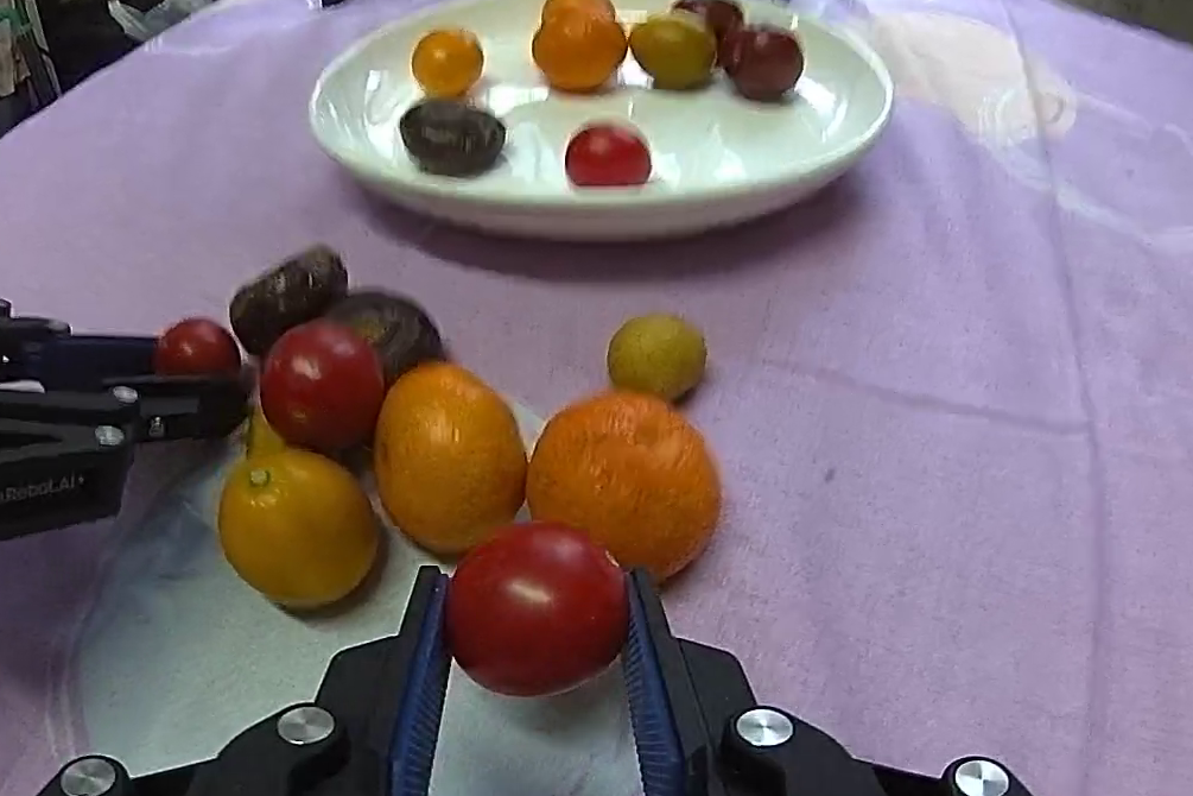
(1) From the camera's view, which of right or left makes the statement 'the red tomato at (x=535, y=600) lies to the ___ of the fruit at (x=298, y=530)' untrue?
a: right
b: left
Solution: b
(2) Which side of the fruit at (x=298, y=530), left or right from the camera's view, is farther from the orange at (x=622, y=466) for a hand to reach in?
a: right
b: left
Solution: b
(3) Moving straight from the camera at a steady speed, which of the red tomato at (x=535, y=600) or the orange at (x=622, y=466) would be reached sooner?
a: the orange
b: the red tomato
Solution: b
